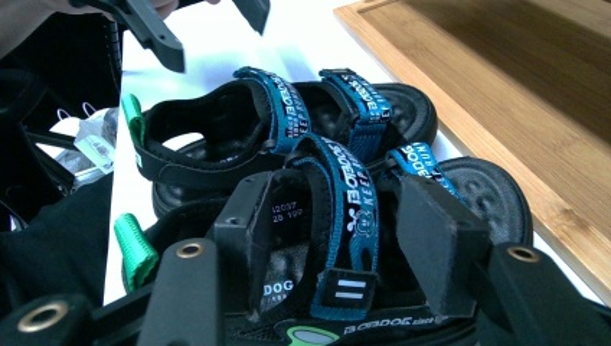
Operator: Say which is more distant from the camera: the spot at (585, 124) or the spot at (356, 215).
Robot: the spot at (585, 124)
Operator: I'm trying to tell which is farther from the camera, the spot at (549, 136) or the spot at (319, 162).
Robot: the spot at (549, 136)
Operator: How far from the camera would you say the spot at (549, 90) is?
Robot: ~227 millimeters
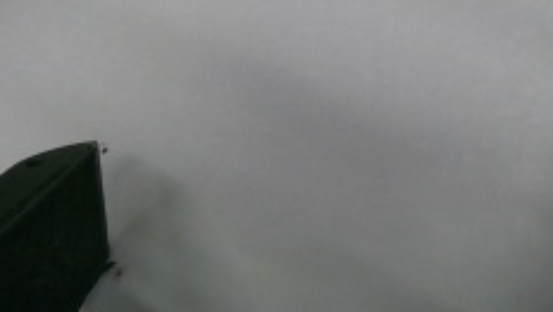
Operator: Say which is more distant from the camera: the spot at (32, 208) or the spot at (415, 94).
Robot: the spot at (415, 94)
Operator: How far from the camera would you say the spot at (401, 198) is?
Robot: ~105 millimeters
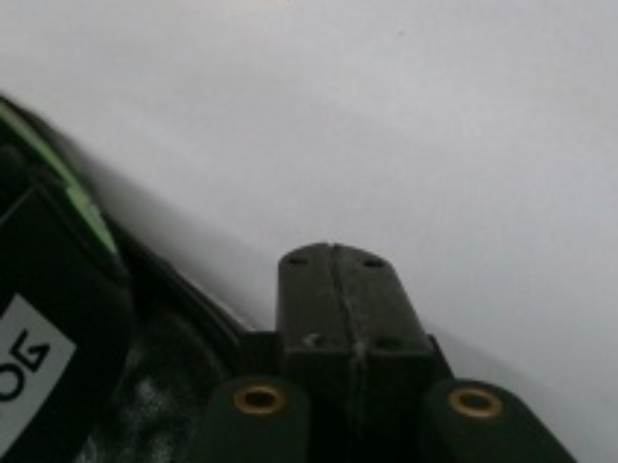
Operator: Say which is more distant from the camera: the spot at (393, 361) or the spot at (429, 259).
Robot: the spot at (429, 259)
Operator: How far from the camera would you say the spot at (484, 139) is?
Robot: ~169 millimeters
